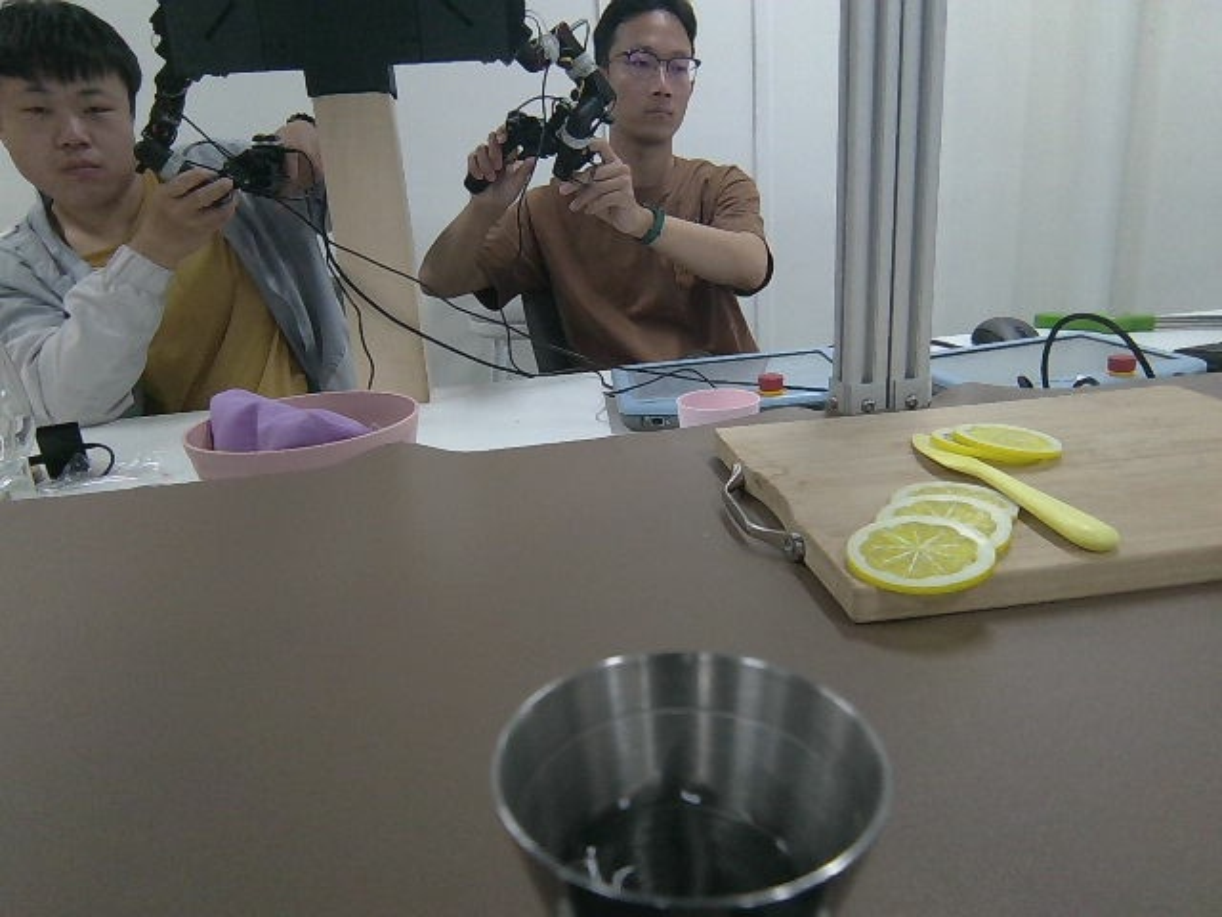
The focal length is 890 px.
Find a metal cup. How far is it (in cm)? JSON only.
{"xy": [707, 784], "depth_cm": 23.3}
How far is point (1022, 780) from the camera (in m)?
0.27
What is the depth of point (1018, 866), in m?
0.24
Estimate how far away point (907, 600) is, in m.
0.35
